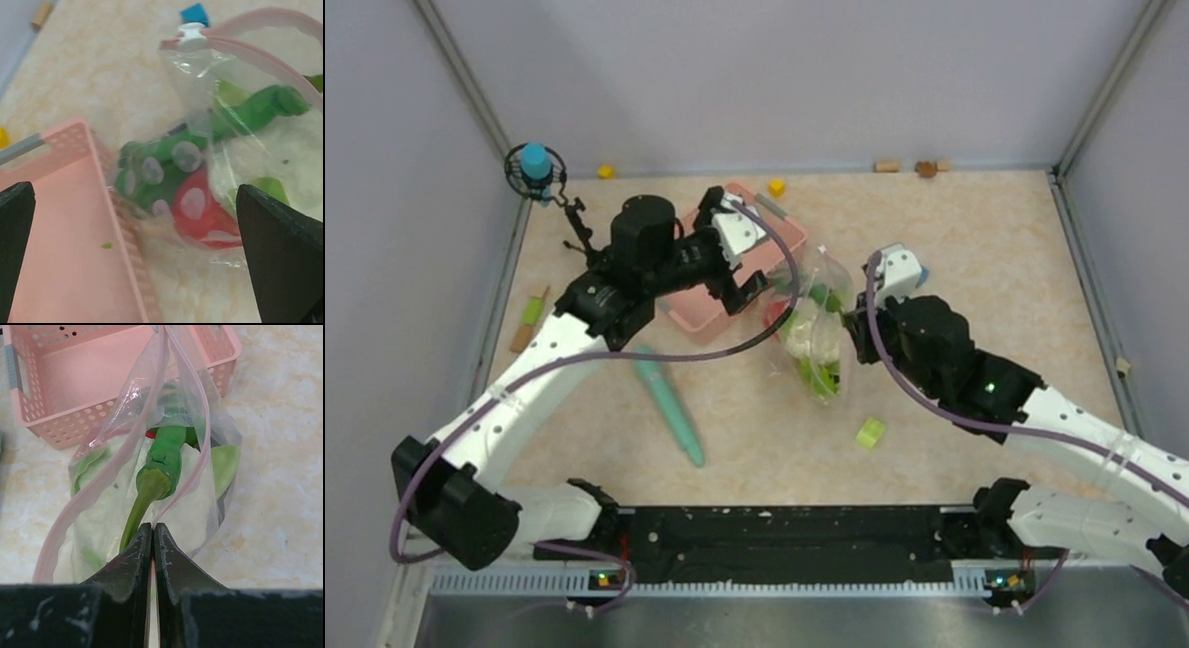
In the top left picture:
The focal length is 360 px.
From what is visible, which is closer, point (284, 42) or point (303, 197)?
point (284, 42)

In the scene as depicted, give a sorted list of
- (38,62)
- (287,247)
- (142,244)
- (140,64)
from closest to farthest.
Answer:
(287,247), (142,244), (140,64), (38,62)

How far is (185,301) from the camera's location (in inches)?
16.03

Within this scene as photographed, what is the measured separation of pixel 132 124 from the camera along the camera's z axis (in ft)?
1.641

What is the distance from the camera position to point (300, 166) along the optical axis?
24.8cm

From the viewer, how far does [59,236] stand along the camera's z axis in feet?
1.542

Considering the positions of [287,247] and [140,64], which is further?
[140,64]

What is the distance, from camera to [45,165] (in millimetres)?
481

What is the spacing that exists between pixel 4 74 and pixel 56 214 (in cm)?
29.7

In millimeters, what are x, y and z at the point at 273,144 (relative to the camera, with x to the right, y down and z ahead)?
(75, -12, 247)

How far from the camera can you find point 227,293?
399mm

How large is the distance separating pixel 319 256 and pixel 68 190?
0.437 meters

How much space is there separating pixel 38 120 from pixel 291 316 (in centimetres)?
51.6

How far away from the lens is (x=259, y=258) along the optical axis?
126mm

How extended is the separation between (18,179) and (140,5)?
1.104ft

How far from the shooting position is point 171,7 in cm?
55.0

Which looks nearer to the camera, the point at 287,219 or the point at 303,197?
the point at 287,219

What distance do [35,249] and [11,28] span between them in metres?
0.391

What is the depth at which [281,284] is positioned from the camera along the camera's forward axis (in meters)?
0.107

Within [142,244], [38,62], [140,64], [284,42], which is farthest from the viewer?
[38,62]

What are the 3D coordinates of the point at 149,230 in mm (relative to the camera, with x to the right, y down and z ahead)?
(-15, 82, 430)

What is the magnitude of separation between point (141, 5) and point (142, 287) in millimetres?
430

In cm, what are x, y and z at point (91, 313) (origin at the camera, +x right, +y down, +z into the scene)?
(-8.4, 18.2, 42.7)
